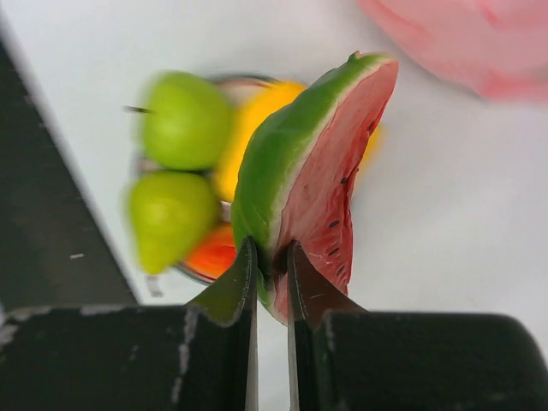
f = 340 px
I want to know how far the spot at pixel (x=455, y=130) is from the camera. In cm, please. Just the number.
33.2
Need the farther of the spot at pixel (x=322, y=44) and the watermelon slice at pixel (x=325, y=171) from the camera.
spot at pixel (x=322, y=44)
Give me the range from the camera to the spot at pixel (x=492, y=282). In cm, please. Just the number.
33.7
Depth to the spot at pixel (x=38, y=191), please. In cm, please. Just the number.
31.6
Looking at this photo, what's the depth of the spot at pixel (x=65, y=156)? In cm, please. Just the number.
31.9
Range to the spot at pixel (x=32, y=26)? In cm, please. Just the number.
31.6
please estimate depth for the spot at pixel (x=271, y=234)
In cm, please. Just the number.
12.9
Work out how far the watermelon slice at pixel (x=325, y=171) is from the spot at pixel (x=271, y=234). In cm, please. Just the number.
3.3
